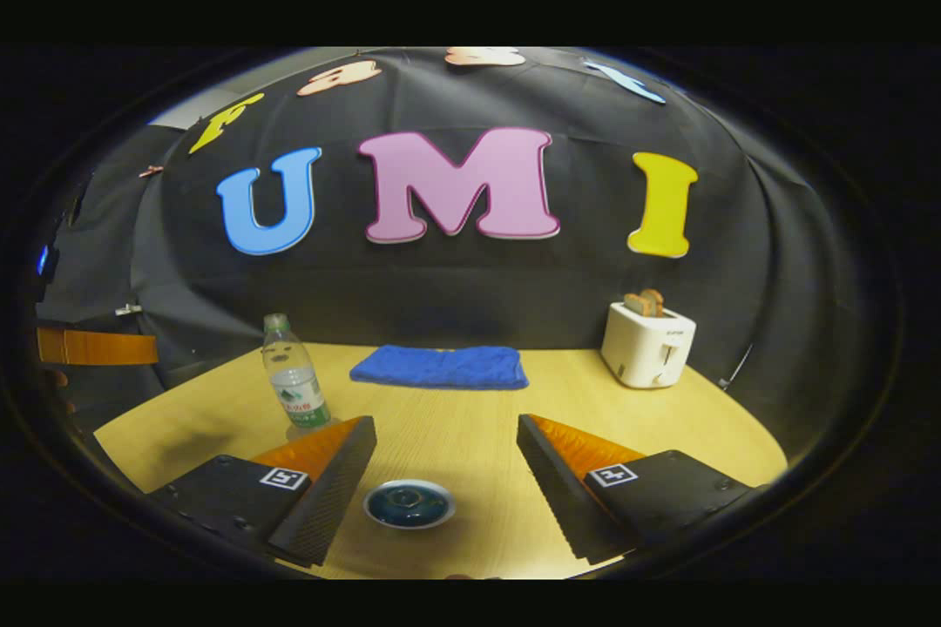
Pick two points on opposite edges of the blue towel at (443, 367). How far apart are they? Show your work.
Actual size ≈ 35.1 cm
Edges: (356, 366), (521, 368)
Size in pixels = sqrt((521 - 356)^2 + (368 - 366)^2) = 165 px
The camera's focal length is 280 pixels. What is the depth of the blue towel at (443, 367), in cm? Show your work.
Depth = focal length * actual size / size in pixels = 280 * 35.1 / 165 = 59.6 cm
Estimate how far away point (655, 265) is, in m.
0.491
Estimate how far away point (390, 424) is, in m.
0.413
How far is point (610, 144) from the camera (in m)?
0.402
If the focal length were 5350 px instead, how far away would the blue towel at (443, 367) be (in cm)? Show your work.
Depth = focal length * actual size / size in pixels = 5350 * 35.1 / 165 = 1138.1 cm
